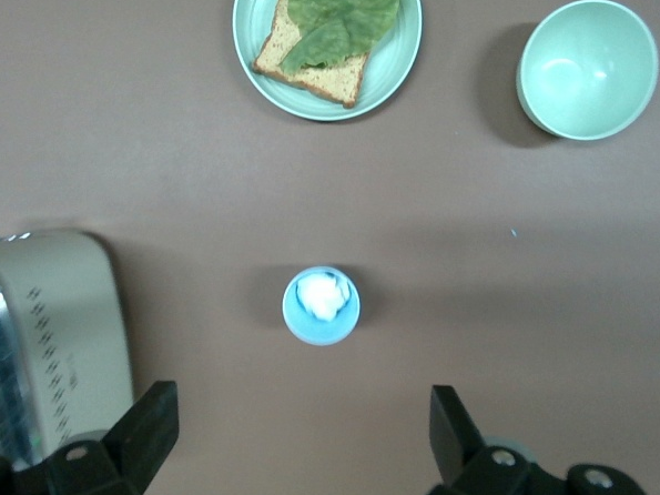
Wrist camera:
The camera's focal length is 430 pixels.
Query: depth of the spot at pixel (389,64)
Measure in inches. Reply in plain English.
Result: Along the camera's viewing axis, the spot at pixel (389,64) is 19 in out.
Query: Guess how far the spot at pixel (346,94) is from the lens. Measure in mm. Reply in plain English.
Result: Relative to the camera, the spot at pixel (346,94) sits at a depth of 460 mm.
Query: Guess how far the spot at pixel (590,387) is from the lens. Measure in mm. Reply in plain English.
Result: The z-distance from the camera to the spot at pixel (590,387) is 521 mm.
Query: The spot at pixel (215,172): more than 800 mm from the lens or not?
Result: no
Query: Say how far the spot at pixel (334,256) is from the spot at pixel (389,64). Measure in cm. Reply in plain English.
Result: Going straight from the spot at pixel (334,256) to the spot at pixel (389,64) covers 22 cm.
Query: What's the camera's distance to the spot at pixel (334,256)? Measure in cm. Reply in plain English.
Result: The distance between the lens and the spot at pixel (334,256) is 50 cm.
